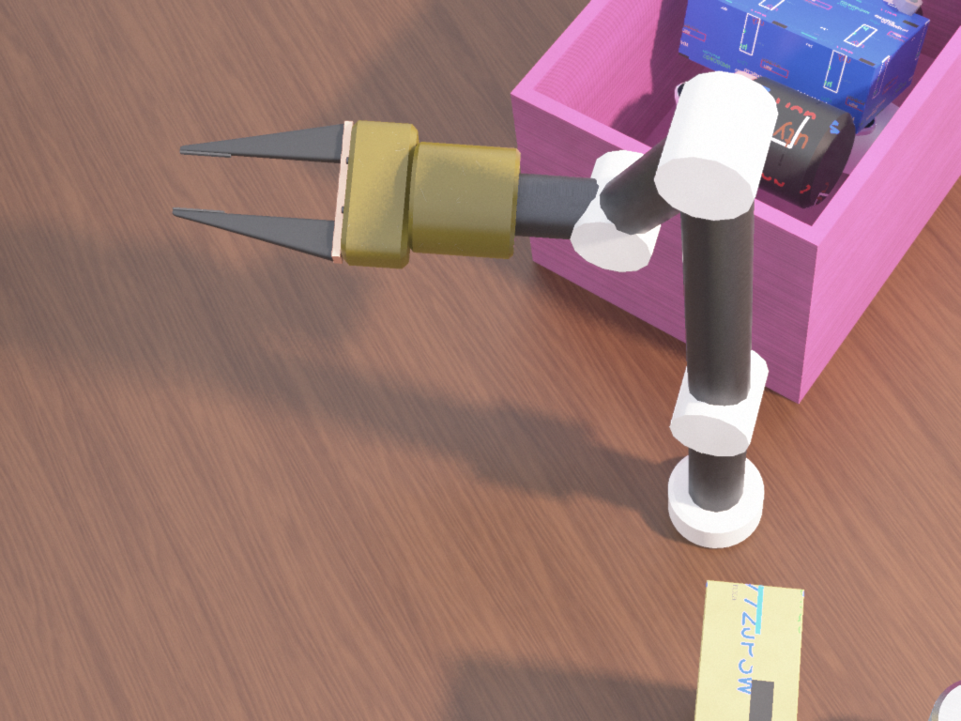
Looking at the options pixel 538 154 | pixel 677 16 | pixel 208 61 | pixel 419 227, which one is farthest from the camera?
pixel 208 61

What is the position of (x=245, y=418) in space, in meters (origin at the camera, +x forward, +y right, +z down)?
(1.374, -0.194, 0.048)

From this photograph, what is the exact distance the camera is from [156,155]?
5.016 ft

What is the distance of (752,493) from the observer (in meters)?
1.253

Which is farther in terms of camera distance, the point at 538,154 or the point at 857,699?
the point at 538,154

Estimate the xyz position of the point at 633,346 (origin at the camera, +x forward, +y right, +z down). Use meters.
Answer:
(1.371, 0.126, -0.011)

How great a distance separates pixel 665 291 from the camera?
52.04 inches

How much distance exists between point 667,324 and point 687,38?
23.2cm

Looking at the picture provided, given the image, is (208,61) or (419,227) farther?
(208,61)

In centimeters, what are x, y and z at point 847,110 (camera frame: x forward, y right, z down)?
(129.2, 28.5, -19.4)

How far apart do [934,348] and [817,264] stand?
0.743 feet

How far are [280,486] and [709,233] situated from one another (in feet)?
1.700

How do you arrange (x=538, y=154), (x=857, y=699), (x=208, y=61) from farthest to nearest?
(x=208, y=61) → (x=538, y=154) → (x=857, y=699)

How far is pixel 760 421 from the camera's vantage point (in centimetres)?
132.3

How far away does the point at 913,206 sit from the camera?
1.331m

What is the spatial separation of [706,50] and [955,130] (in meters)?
0.208

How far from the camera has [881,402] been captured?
52.00 inches

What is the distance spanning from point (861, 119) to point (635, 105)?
0.210 meters

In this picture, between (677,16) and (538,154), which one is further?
(677,16)

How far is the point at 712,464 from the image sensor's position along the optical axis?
3.881 feet

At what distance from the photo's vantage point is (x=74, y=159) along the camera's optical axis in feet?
5.041

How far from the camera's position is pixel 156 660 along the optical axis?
1.271 metres

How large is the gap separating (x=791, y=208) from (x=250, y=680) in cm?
59.8
